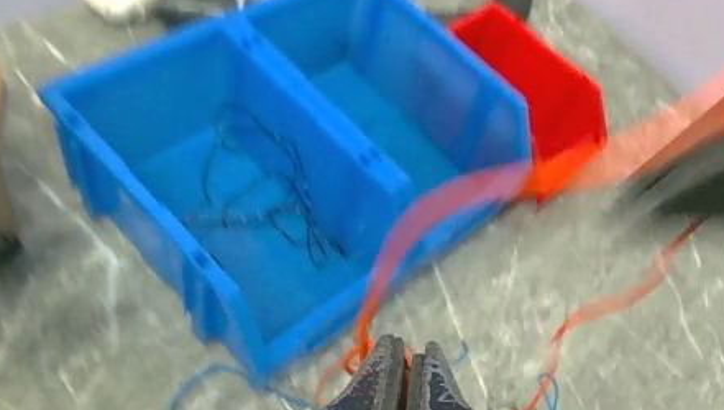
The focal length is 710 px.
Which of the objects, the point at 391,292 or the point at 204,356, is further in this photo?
the point at 391,292

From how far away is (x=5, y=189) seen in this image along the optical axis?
1.633ft

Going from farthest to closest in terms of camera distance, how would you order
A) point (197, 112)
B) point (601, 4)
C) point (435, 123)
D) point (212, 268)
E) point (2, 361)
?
point (601, 4), point (435, 123), point (197, 112), point (2, 361), point (212, 268)

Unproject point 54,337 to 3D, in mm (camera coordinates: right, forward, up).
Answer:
(-216, 521, -95)

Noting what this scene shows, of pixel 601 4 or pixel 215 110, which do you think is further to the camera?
pixel 601 4

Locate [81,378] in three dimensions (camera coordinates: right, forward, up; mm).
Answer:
(-194, 508, -122)

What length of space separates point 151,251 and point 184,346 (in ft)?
0.242

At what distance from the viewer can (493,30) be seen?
718 mm

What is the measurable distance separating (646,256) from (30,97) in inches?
22.51

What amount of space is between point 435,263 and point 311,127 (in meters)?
0.165

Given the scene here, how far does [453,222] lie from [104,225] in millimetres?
276

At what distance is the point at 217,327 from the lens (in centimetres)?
51.5

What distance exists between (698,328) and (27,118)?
2.028 feet

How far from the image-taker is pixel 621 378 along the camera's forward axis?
58.0 centimetres

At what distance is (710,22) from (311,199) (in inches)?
20.75

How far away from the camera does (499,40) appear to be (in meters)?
0.724

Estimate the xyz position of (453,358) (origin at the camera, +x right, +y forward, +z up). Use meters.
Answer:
(0.076, 0.565, -0.125)

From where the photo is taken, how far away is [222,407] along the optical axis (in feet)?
1.676

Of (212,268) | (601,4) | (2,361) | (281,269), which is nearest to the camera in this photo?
(212,268)

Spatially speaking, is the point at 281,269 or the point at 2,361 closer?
the point at 2,361

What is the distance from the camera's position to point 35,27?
689 mm

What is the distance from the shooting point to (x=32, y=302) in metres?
0.534

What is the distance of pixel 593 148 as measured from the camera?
0.687 metres
